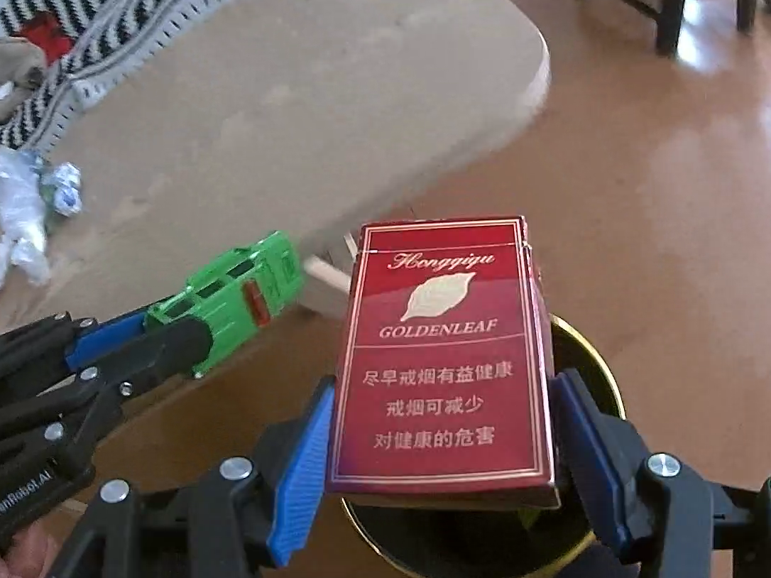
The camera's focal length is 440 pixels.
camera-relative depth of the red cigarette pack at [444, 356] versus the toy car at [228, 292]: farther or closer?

closer

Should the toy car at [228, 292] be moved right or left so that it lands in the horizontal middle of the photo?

right

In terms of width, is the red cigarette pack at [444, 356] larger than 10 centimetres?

no

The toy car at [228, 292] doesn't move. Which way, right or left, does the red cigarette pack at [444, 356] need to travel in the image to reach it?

left

